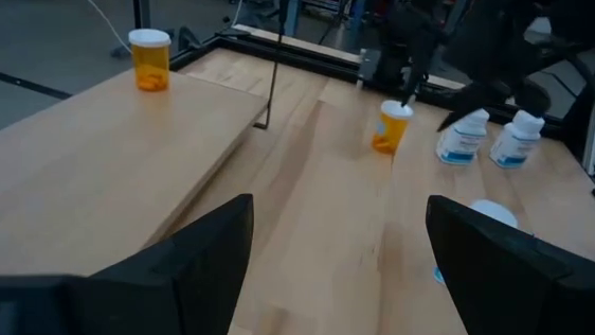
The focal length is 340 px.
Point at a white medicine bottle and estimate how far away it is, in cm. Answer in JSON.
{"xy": [519, 138], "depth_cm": 51.0}
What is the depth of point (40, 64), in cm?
218.5
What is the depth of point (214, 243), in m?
0.073
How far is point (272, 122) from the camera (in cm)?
51.8
